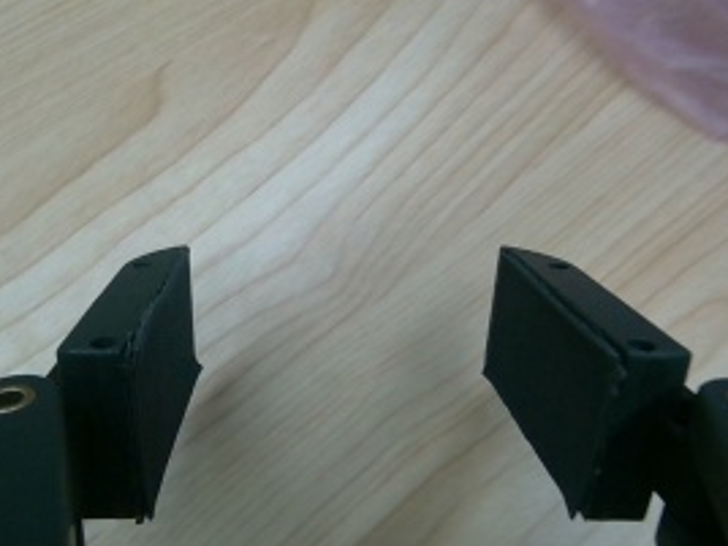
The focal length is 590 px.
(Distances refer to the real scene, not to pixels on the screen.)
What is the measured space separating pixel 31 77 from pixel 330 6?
83 mm

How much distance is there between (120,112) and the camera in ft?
0.471

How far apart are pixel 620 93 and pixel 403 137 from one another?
5.8cm

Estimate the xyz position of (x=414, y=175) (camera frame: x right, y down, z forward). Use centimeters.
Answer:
(1.1, -2.3, 14.1)

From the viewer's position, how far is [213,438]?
0.358 ft

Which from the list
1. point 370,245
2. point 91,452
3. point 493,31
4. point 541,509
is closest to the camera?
point 91,452

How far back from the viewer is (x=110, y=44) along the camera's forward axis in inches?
6.08

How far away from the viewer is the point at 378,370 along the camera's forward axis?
0.118 meters

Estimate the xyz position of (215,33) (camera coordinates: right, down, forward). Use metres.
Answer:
(-0.041, -0.065, 0.159)

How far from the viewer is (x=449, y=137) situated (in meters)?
0.147

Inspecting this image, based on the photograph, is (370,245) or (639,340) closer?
(639,340)

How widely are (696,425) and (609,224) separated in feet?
0.251

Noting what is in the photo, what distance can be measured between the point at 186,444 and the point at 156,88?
0.092 meters

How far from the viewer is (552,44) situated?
0.539 feet

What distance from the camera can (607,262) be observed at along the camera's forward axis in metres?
0.134

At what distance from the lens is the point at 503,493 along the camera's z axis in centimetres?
11.0

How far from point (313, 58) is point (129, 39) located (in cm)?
5.1

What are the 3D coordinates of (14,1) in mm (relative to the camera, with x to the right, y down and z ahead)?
(-100, -79, 160)

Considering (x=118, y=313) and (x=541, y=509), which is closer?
(x=118, y=313)

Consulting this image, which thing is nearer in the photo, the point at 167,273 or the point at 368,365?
the point at 167,273

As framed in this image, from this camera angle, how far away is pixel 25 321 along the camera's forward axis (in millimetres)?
116

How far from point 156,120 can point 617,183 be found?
0.366ft

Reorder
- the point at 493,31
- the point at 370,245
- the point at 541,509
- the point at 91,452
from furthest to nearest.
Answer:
the point at 493,31
the point at 370,245
the point at 541,509
the point at 91,452
